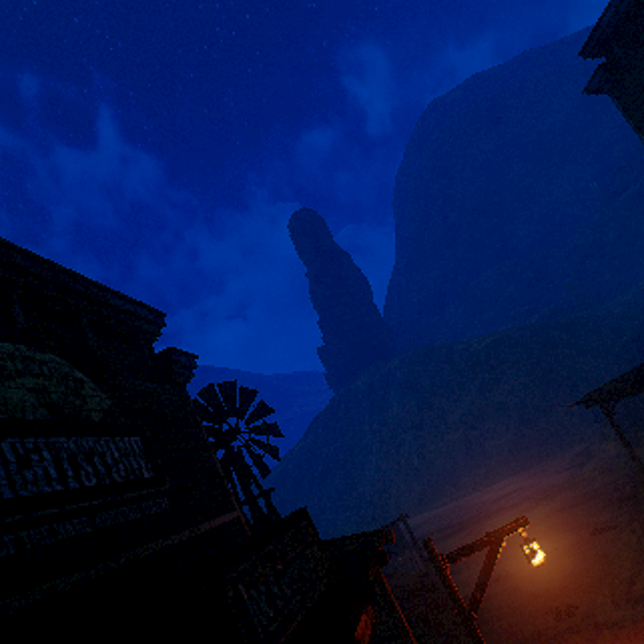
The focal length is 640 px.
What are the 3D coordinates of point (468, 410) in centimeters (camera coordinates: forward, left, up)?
(5483, -1181, -736)

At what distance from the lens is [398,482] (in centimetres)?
5607

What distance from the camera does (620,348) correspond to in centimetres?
5313

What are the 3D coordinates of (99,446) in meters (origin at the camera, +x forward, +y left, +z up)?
(7.84, 2.83, -1.57)

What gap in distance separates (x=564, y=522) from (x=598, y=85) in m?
14.9

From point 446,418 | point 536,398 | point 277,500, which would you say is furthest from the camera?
point 277,500

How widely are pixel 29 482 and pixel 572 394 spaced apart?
4947 cm

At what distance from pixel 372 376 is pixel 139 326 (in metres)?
67.0

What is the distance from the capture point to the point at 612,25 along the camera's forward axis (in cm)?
1863

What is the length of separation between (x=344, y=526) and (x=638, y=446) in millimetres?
34728

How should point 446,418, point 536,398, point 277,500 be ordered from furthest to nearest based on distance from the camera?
point 277,500 > point 446,418 > point 536,398

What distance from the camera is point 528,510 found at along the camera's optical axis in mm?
29934

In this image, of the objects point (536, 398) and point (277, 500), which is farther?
point (277, 500)

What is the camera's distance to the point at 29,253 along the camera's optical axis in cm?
768

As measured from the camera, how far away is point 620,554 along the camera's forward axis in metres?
17.6

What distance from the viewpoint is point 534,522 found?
26683 millimetres

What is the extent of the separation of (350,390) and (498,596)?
59.3 metres

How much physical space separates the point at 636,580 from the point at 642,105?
12.9m

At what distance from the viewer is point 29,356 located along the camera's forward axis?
7.25m

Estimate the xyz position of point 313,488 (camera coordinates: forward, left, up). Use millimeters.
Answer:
(71681, 1278, -18537)

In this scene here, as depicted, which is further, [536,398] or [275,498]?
[275,498]

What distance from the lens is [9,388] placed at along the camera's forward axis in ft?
21.6
